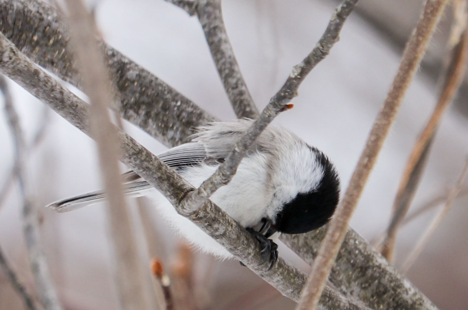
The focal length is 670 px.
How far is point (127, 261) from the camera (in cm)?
13.6
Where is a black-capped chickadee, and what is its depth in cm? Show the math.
Location: (253, 189)
Edges: (47, 206), (338, 185)
Size in pixels = sqrt((338 - 47)^2 + (206 - 185)^2) = 292 px
Real size ≈ 11.2 cm
Depth = focal length * real size / size in pixels = 670 * 11.2 / 292 = 25.7 cm
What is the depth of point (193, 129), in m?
0.276
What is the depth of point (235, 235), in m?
0.216
